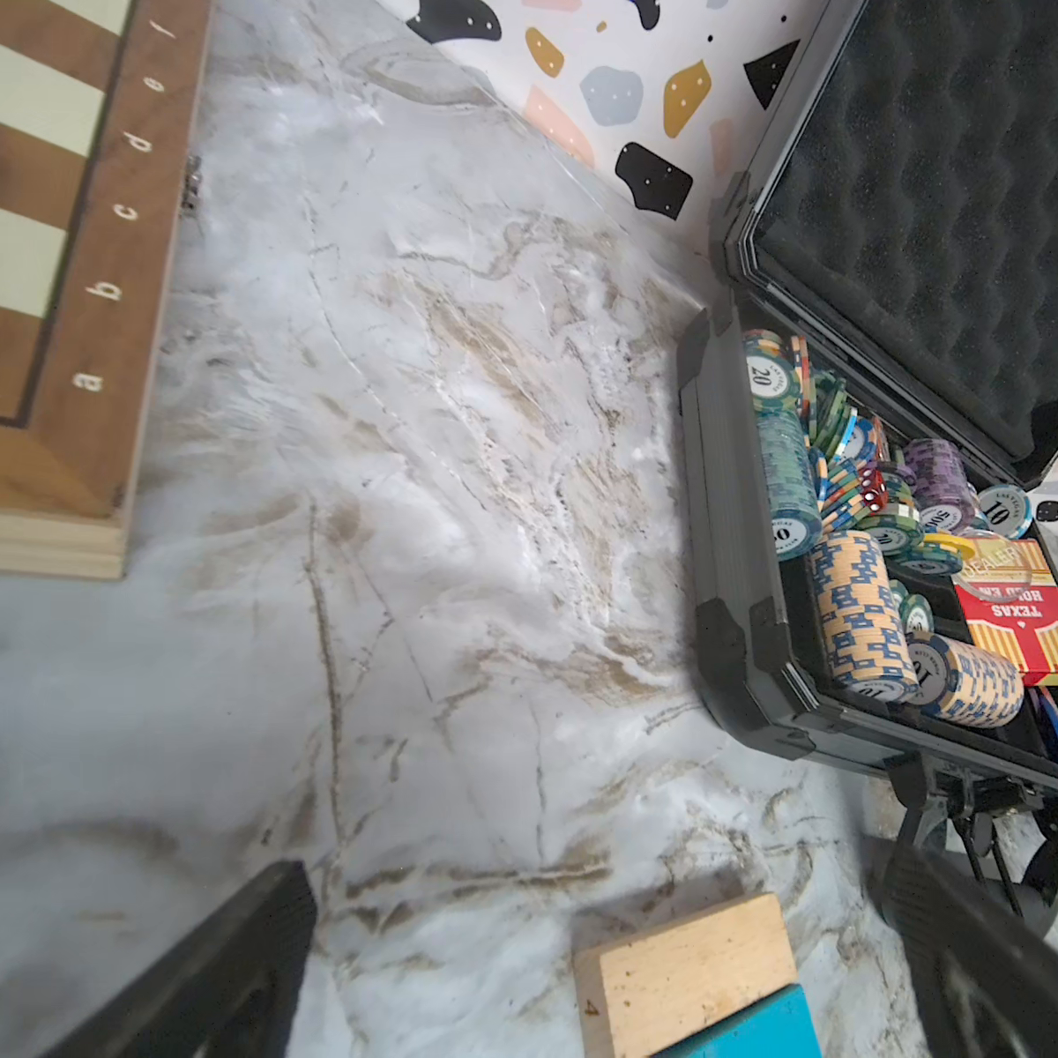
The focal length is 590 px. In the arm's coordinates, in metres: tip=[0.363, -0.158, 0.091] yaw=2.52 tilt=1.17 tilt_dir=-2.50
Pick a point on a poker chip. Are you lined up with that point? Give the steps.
Poker chip: pixel (971, 681)
Going straight down, the gripper lands at: (418, 924)
Offset right in the picture ≈ 0.234 m
Offset up in the picture ≈ 0.100 m
Picture right, in the arm's axes = (cos(yaw), sin(yaw)) = (cos(2.52), sin(2.52)) = (-0.813, 0.582)
Picture up, in the arm's axes = (-sin(yaw), cos(yaw)) = (-0.582, -0.813)
Move = offset right × picture right + offset up × picture up = 0.234 × (-0.813, 0.582) + 0.100 × (-0.582, -0.813) = (-0.248, 0.055) m
New position = tip + move = (0.363, -0.158) + (-0.248, 0.055) = (0.115, -0.103) m
Length of the move = √((-0.248)² + 0.055²) = 0.254 m
Lined up (within 0.02 m)? 0.254 ≥ 0.02, so no
